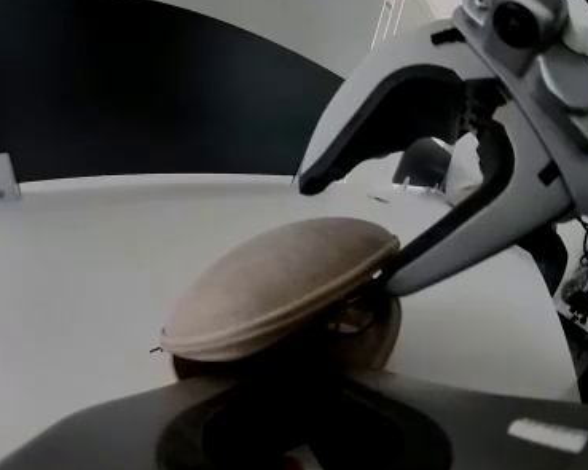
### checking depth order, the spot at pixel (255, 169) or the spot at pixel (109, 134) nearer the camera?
The spot at pixel (109, 134).

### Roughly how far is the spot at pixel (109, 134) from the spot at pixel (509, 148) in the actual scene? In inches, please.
15.7 inches.

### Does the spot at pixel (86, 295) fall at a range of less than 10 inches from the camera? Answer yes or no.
Yes.

